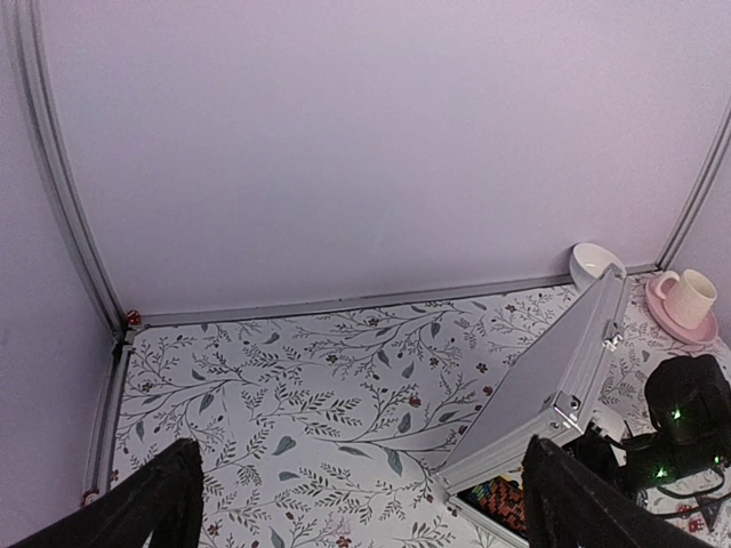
- the case lid left or right of hand: Right
- the case lid forward separation from the jaw tips along the gripper's axis: 5in
